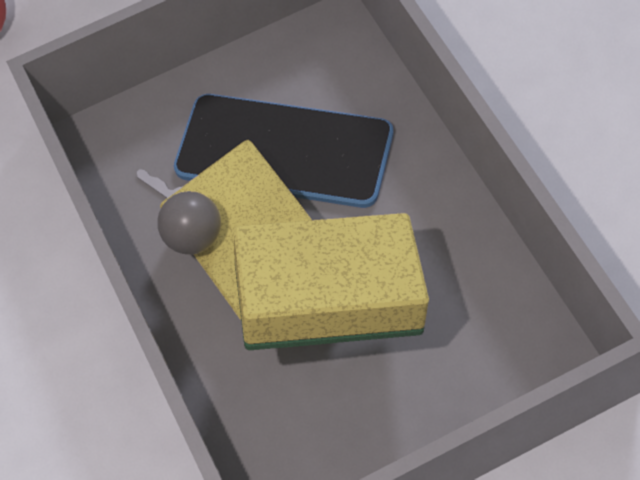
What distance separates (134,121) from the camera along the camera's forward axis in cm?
93.7

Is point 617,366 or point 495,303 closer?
point 617,366

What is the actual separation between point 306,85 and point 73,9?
7.76 inches

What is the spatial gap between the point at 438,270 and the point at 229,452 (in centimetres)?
18.0

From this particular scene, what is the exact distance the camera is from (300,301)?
749 mm

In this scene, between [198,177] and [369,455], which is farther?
[198,177]

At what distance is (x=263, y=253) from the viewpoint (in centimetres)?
77.1

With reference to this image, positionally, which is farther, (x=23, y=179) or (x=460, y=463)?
(x=23, y=179)

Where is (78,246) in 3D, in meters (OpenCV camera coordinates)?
(-0.165, 0.004, 0.896)

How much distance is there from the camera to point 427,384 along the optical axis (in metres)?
0.821

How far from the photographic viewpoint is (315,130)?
35.79 inches

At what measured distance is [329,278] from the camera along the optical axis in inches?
29.96

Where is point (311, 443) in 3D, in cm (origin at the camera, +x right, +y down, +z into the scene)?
(-0.5, 12.5, 81.0)

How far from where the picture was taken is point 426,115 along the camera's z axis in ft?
3.005

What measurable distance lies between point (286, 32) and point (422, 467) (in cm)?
37.3

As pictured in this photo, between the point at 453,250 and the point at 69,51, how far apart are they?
29.2 centimetres

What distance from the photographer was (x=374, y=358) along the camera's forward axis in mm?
832

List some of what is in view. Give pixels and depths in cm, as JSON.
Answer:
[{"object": "sponge", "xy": [329, 281], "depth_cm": 75.9}, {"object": "ball", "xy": [189, 222], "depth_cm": 80.3}]
